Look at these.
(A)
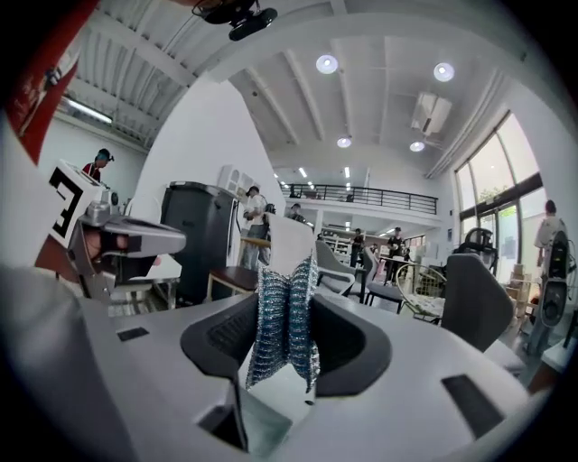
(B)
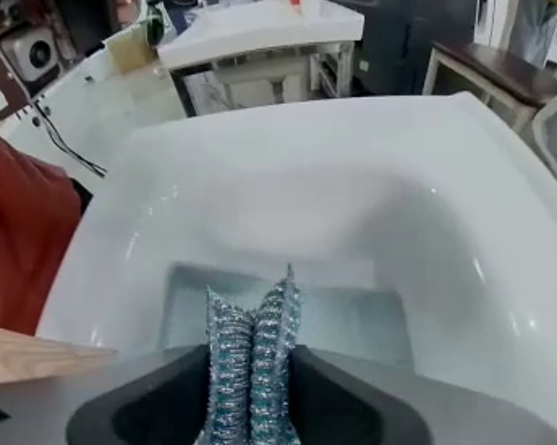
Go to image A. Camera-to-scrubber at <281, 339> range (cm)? 8
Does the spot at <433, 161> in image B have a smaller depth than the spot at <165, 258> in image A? yes
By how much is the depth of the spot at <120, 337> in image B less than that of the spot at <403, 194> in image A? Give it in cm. 426
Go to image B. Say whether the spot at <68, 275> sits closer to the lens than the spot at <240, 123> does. yes
